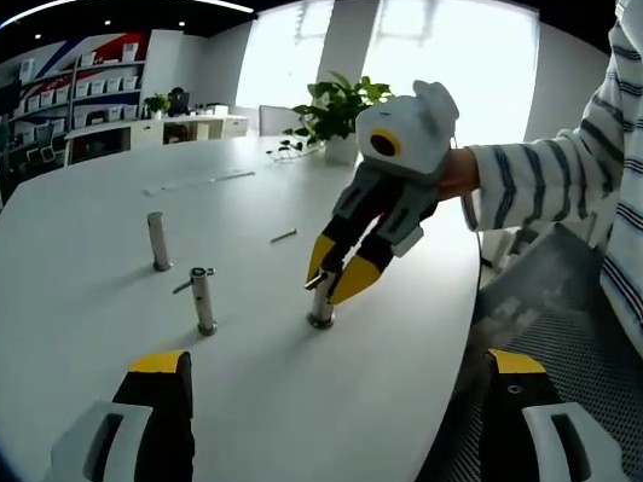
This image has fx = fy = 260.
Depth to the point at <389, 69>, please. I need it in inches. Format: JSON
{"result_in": 86.7}
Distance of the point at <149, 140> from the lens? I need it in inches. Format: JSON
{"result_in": 84.6}
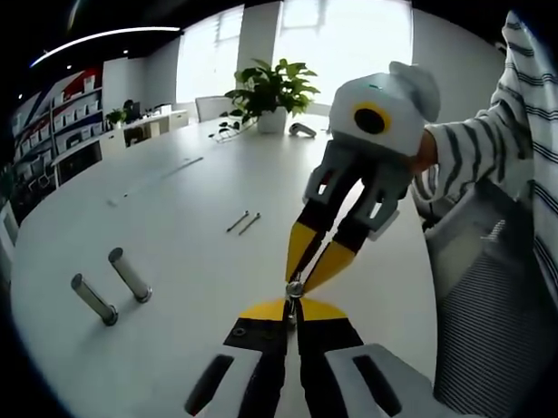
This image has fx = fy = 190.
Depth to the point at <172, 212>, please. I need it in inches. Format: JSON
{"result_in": 11.4}
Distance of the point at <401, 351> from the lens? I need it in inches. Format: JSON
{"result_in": 4.7}
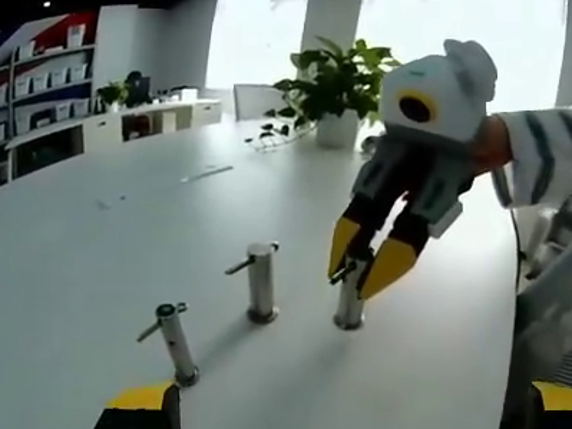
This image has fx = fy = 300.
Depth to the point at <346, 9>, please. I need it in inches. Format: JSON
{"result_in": 93.3}
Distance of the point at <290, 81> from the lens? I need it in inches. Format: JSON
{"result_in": 34.6}
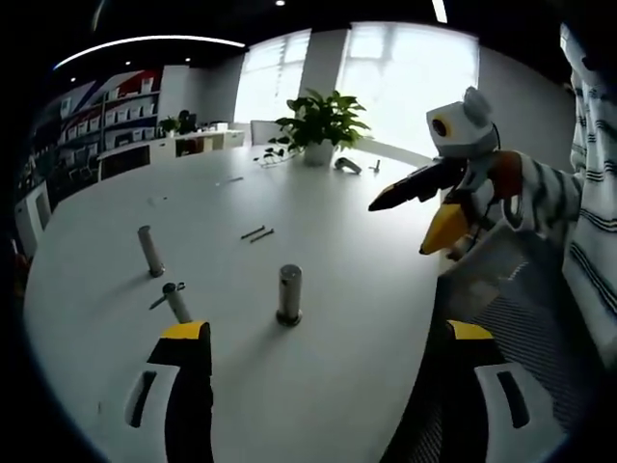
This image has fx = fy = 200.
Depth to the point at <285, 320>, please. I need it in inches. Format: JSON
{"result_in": 7.6}
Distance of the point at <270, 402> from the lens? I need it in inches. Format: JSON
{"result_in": 4.7}
